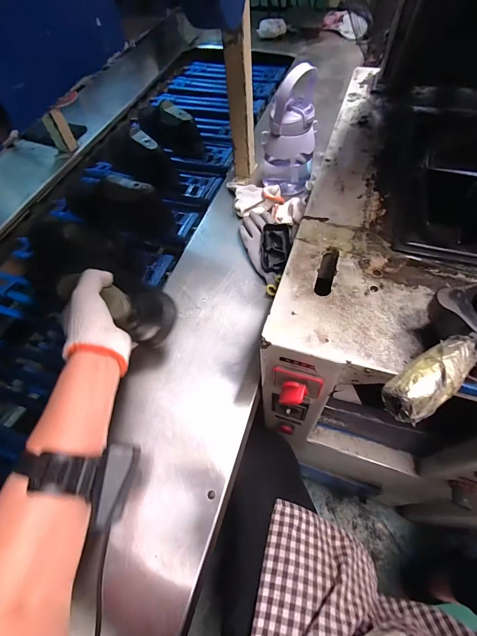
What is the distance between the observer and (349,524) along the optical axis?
3.142ft

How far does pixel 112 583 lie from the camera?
1.197 ft

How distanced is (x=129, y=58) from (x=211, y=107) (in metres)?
0.565

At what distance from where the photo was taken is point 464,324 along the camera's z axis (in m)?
0.264

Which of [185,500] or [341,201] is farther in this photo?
[341,201]

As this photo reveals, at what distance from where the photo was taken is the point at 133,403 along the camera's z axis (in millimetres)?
471

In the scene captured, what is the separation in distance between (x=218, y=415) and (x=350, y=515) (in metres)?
0.793

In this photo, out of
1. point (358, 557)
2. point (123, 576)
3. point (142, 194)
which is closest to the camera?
point (123, 576)

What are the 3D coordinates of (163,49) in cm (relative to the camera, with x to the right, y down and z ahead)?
(-32.5, -116.8, 135.6)

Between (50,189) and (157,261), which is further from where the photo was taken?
(50,189)

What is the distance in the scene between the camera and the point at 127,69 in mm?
1328

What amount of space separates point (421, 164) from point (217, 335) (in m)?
0.409

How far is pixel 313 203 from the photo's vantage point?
18.11 inches

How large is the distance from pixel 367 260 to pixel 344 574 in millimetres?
454

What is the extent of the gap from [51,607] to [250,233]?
574 mm

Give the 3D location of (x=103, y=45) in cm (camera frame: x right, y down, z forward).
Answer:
(-13.6, -27.3, 31.2)

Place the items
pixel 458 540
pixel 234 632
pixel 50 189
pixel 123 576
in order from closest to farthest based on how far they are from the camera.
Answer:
pixel 123 576 → pixel 234 632 → pixel 50 189 → pixel 458 540

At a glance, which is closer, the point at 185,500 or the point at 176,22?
the point at 185,500

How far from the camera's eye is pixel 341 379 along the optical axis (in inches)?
14.52

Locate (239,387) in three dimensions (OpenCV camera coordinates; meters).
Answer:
(0.002, 0.109, 0.484)

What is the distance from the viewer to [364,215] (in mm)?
437

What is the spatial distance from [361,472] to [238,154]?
0.922m

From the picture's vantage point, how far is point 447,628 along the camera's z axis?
476 millimetres
